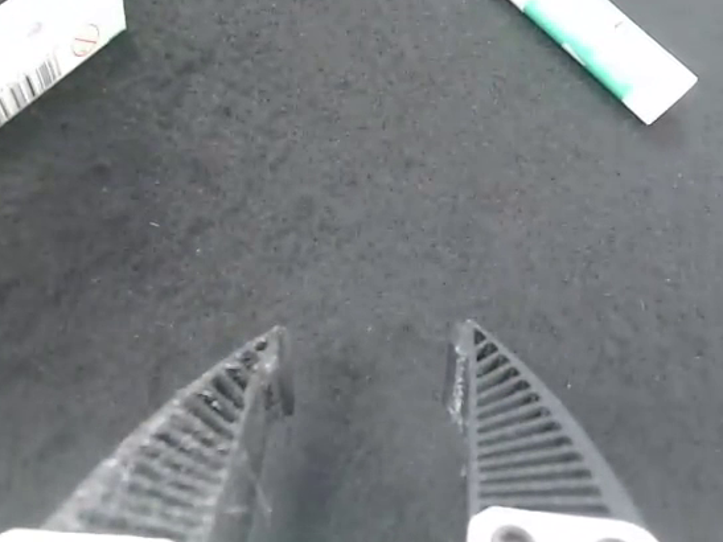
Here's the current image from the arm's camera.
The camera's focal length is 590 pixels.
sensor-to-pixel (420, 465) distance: 14.7 cm.
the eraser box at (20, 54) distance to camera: 14.9 cm.
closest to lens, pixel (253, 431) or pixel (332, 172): Pixel (253, 431).
